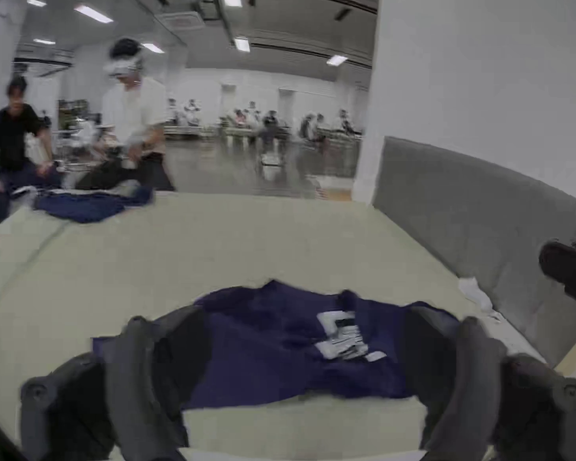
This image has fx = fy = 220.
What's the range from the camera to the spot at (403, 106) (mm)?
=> 991 millimetres
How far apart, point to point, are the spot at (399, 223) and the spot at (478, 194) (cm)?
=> 42.9 centimetres
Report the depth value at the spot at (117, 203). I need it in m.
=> 0.794 metres
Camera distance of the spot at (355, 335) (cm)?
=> 35.9 centimetres
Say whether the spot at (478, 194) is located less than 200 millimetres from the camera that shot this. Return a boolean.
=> false
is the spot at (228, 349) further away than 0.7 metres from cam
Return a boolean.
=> false
